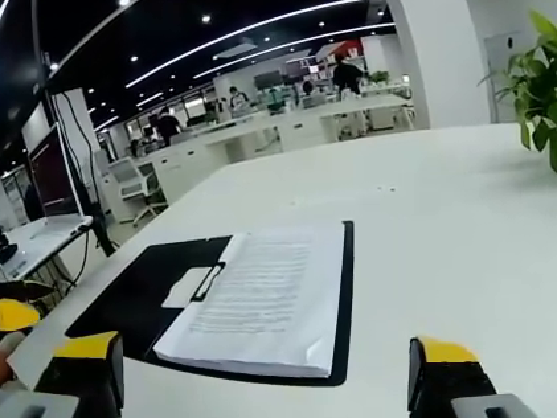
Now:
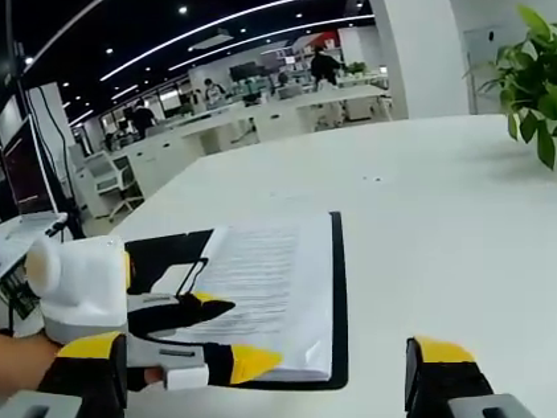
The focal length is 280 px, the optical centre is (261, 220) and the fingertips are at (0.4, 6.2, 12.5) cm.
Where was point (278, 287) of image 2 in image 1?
[288, 290]
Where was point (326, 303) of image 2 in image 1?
[331, 305]
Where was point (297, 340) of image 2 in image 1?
[300, 338]
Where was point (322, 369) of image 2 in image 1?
[322, 366]
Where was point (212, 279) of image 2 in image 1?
[227, 282]
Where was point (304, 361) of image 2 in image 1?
[305, 358]
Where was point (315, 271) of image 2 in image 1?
[324, 276]
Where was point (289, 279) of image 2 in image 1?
[298, 283]
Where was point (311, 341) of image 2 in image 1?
[313, 340]
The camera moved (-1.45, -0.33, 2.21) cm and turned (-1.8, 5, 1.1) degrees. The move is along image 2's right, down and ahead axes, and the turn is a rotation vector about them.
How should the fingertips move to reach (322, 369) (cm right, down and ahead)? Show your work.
In image 1: (322, 366)
Lens distortion: significant, but it mostly cancels in the depth
Corrected for the turn = (322, 366) rotated by (1.8, -5, -1.1) degrees = (299, 352)
Shift in x = 299 - 322 = -23 px
Pixels from centre = 299 - 261 = 38 px
Depth = (focal length * move right - pixels from centre * move ahead) / shift = (280 * (-1.45) - 38 * 2.21) / (-23) = (-406 - 83.98) / (-23) = -489.98 / (-23) = 21.3 cm
Right of the camera ≈ 5.3 cm
Down from the camera ≈ 12.9 cm
Offset = (right, down, depth) - fingertips = (5.3, 12.9, 21.3) - (0.4, 6.2, 12.5) = (4.9, 6.7, 8.8) cm
Between the fingers? no
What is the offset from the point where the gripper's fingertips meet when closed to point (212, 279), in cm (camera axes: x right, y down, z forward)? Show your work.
In image 1: (227, 282)
Lens distortion: small
Corrected for the turn = (227, 282) rotated by (1.8, -5, -1.1) degrees = (203, 275)
Shift in x = 203 - 212 = -9 px, too small to triangulate
Depth by eye ≈ 38.4 cm
Right of the camera ≈ -6.9 cm
Down from the camera ≈ 8.4 cm
Offset = (right, down, depth) - fingertips = (-6.9, 8.4, 38.4) - (0.4, 6.2, 12.5) = (-7.3, 2.2, 25.9) cm
Between the fingers? no
